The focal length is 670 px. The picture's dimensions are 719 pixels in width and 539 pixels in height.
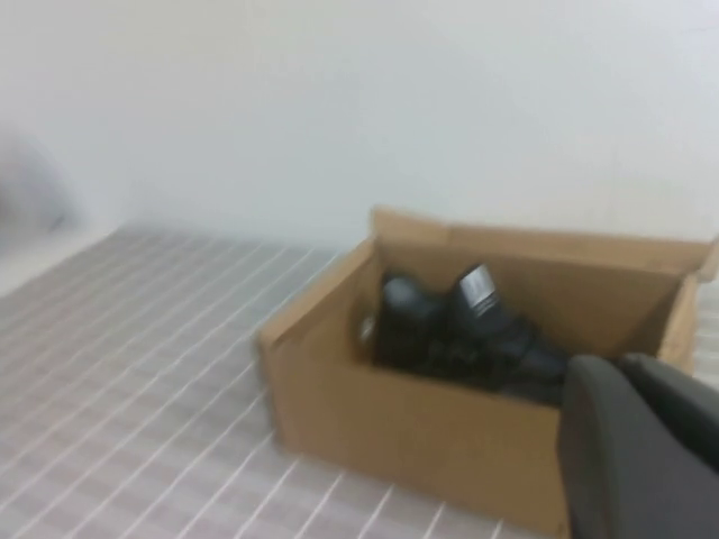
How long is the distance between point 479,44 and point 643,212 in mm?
262

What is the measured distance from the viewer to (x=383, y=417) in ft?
1.777

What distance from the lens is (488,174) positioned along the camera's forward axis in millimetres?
828

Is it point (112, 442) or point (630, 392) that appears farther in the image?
point (112, 442)

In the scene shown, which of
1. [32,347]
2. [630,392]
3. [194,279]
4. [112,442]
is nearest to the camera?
[630,392]

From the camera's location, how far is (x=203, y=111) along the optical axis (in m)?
1.001

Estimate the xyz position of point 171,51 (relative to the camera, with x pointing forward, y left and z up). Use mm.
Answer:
(972, 254, 322)

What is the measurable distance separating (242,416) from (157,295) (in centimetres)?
34.9

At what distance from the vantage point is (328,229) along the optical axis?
3.294 ft

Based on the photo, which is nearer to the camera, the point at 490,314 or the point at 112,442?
the point at 490,314

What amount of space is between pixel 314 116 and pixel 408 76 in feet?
0.504

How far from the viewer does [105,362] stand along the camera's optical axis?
83.7 cm

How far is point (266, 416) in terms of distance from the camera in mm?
693

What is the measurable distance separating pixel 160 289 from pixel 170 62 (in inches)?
12.97

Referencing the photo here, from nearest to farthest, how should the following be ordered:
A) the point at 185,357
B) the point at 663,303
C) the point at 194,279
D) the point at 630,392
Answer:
the point at 630,392
the point at 663,303
the point at 185,357
the point at 194,279

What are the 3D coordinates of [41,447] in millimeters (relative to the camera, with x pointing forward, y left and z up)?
(702, 317, -176)

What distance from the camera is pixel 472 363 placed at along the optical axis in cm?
62.3

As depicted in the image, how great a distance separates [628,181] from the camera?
0.751 m

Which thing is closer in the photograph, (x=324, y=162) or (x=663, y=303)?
(x=663, y=303)

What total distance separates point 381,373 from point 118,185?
0.817 metres

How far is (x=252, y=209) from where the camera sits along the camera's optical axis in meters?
1.061

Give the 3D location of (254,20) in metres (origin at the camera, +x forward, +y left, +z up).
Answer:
(0.880, 0.123, 0.331)

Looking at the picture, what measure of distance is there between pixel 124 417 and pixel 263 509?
0.230 metres
